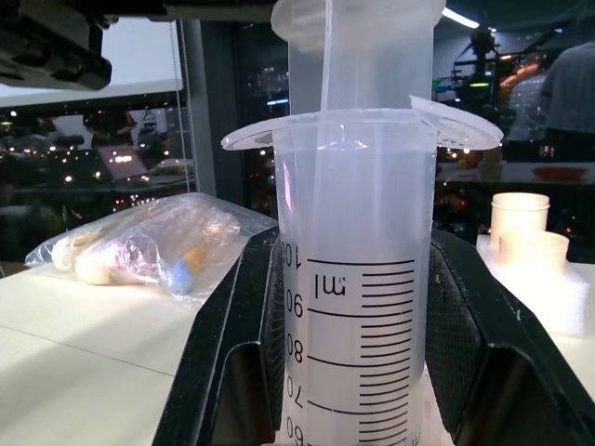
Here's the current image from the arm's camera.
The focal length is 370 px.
The camera is separated from the plastic bag located at column 150, row 245 by 451 millimetres.
The camera is separated from the syringe located at column 358, row 325 by 70 millimetres.
The camera is separated from the point at column 250, row 128 by 82 millimetres.
